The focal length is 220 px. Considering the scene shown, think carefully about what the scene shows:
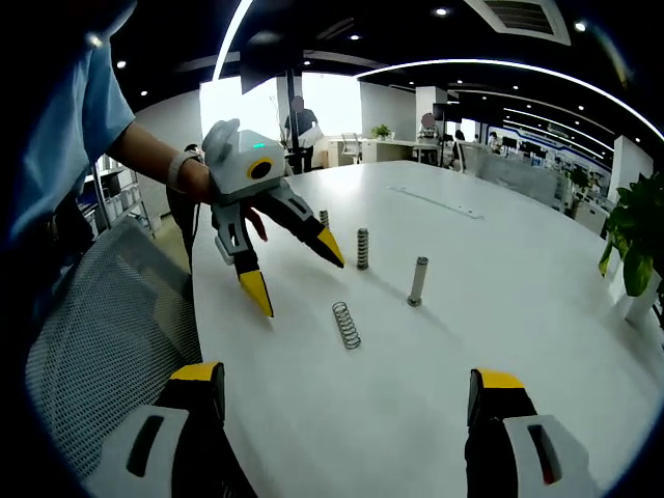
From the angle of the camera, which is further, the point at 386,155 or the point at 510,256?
the point at 386,155

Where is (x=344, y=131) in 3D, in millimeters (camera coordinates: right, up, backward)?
(88, 3006, -4330)

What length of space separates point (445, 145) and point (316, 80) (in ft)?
9.80

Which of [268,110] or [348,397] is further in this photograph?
[268,110]

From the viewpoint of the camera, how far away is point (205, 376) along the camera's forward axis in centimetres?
6.7

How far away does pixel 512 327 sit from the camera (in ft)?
0.62

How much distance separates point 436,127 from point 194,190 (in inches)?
167.59

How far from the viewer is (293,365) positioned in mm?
180

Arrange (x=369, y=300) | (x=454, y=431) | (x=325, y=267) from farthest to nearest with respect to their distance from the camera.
1. (x=325, y=267)
2. (x=369, y=300)
3. (x=454, y=431)

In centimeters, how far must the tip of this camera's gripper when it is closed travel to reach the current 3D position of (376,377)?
6.0

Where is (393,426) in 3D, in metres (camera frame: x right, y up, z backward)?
(0.039, -0.122, -0.129)

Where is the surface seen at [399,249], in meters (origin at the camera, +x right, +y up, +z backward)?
(0.092, 0.023, -0.335)

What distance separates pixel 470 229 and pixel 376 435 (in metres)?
0.41

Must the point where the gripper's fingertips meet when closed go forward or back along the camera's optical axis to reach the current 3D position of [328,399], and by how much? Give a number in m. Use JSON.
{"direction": "forward", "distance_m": 0.027}

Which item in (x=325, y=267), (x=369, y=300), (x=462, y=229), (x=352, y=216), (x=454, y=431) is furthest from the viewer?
(x=352, y=216)

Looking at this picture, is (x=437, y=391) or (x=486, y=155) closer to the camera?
(x=437, y=391)

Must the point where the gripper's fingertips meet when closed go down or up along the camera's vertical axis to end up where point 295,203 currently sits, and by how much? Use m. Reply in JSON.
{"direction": "up", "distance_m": 0.132}

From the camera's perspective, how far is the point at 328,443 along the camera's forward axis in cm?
12.1

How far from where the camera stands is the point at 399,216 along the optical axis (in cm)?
44.5

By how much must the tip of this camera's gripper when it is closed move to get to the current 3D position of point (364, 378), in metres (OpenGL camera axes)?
(0.016, -0.034, -0.042)

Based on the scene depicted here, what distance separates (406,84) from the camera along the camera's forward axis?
3994mm

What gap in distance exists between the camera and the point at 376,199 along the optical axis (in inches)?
21.22

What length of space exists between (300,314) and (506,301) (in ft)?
0.84

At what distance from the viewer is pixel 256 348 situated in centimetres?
19.5

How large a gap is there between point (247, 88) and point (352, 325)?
143.9 cm

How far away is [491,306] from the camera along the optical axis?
0.22 meters

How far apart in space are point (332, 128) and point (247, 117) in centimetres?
186.4
